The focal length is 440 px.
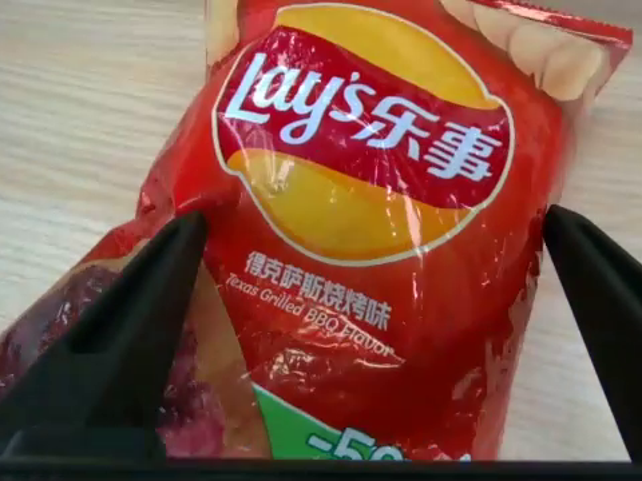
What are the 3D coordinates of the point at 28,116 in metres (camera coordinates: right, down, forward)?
(-0.153, -0.065, 0.238)

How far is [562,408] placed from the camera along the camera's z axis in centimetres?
15.2

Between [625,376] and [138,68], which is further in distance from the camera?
[138,68]

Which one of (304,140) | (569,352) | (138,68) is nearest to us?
(304,140)

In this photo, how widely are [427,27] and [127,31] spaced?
0.19 meters

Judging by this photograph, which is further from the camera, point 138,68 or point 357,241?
point 138,68

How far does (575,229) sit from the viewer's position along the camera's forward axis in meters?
0.11

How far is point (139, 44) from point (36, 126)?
69mm

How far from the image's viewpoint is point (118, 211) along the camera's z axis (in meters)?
0.20

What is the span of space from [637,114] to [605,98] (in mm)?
16

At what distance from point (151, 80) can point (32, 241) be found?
9.9 centimetres

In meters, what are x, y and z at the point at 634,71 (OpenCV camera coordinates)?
(0.156, -0.084, 0.208)

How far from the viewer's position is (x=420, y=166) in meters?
0.11

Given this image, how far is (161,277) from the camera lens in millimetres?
97

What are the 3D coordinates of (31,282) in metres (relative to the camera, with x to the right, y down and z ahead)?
(-0.124, 0.018, 0.196)

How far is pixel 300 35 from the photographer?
0.13 metres

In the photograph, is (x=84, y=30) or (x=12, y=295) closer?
(x=12, y=295)

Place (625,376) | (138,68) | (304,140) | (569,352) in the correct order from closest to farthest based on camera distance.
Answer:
(625,376)
(304,140)
(569,352)
(138,68)

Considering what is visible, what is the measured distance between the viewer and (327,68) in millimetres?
126

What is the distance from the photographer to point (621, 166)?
7.41 inches

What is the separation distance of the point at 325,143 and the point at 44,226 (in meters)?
0.16

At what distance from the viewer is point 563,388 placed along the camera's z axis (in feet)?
0.51

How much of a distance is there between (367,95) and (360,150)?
0.02 metres
